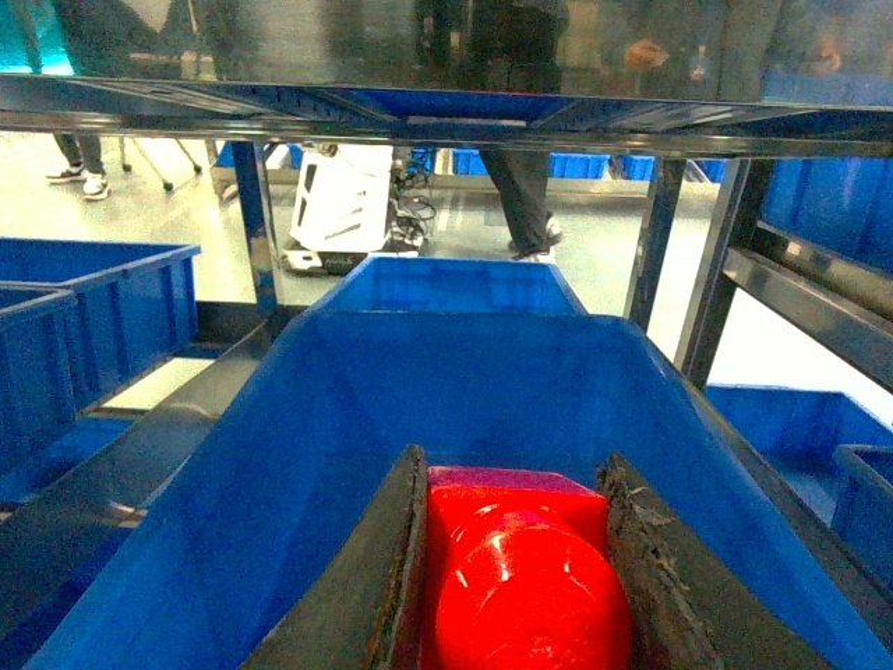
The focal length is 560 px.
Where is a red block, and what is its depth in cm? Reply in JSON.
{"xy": [516, 579], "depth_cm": 7.0}
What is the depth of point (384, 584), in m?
0.066
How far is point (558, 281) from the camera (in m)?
0.874
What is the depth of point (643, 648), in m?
0.069
